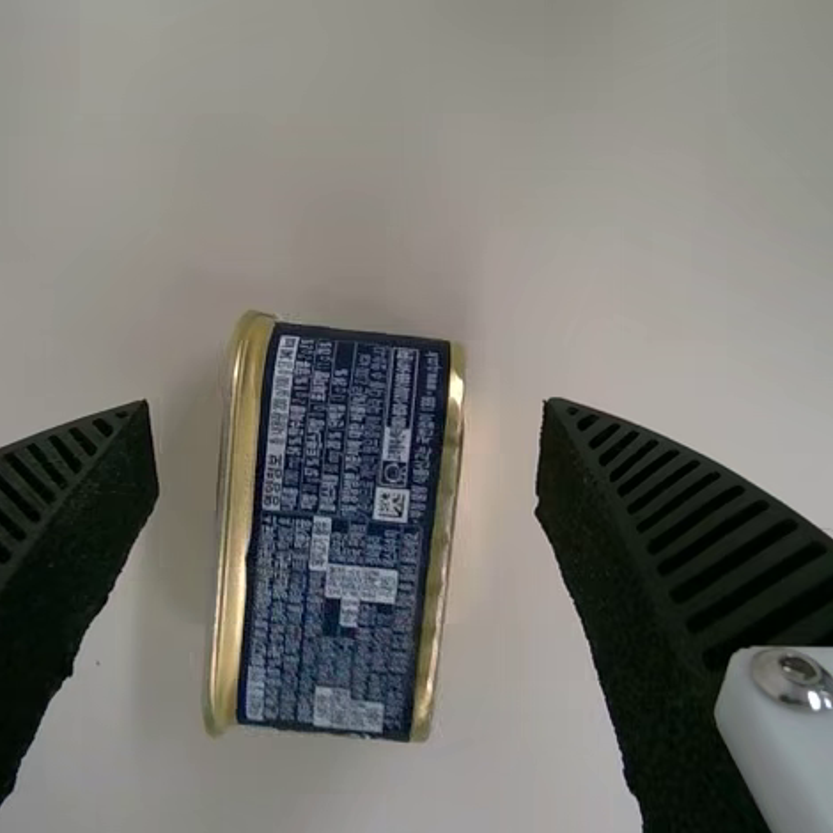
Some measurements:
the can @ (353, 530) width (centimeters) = 5.0
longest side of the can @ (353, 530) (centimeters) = 8.9
